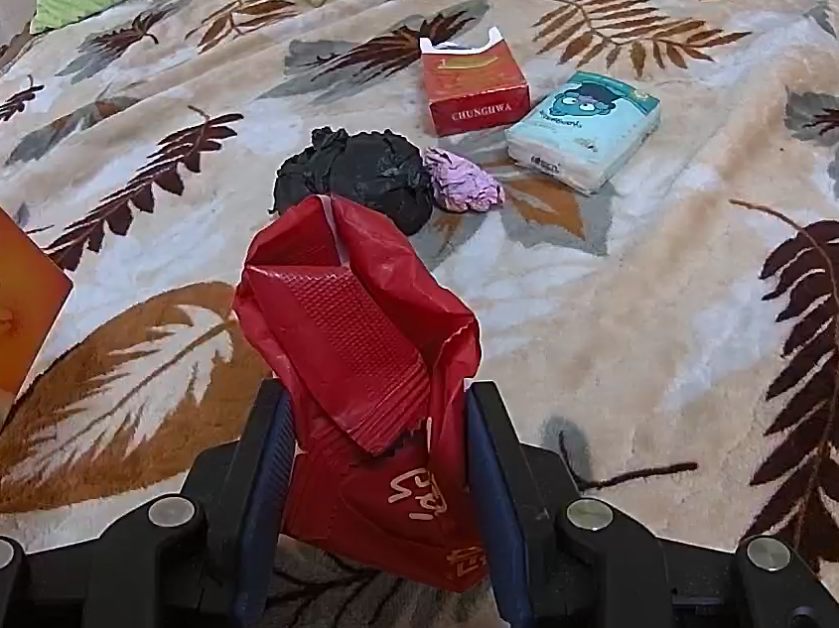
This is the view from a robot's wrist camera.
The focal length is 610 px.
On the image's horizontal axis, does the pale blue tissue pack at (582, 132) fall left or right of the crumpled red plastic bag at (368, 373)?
right

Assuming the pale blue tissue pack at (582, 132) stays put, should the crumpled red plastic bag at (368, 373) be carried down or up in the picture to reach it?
up

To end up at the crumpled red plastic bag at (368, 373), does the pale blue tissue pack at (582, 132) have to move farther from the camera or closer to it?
closer

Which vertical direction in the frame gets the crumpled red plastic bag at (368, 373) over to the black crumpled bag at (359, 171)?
up

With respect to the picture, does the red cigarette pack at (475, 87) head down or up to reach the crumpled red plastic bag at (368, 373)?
down

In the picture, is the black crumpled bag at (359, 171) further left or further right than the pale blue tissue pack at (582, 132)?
left

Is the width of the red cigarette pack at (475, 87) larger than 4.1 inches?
No

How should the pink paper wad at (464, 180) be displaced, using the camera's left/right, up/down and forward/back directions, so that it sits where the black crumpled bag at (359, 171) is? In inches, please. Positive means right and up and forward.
[-1.9, 0.1, -0.2]

